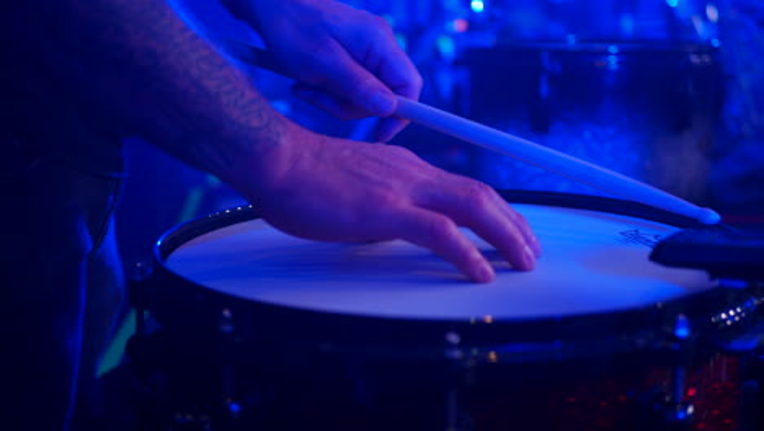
1. Give me the longest visible dimension of the white drum head at pixel <431, 283>. Use centimeters.
About 34.8 cm.
2. Distance of the drumstick at pixel <511, 147> relative to the white drum head at pixel <431, 283>? Use centimeters.
About 13.3 cm.
3. The drum hoop at pixel <436, 333> — how long is it? Use centimeters.
About 33.6 cm.
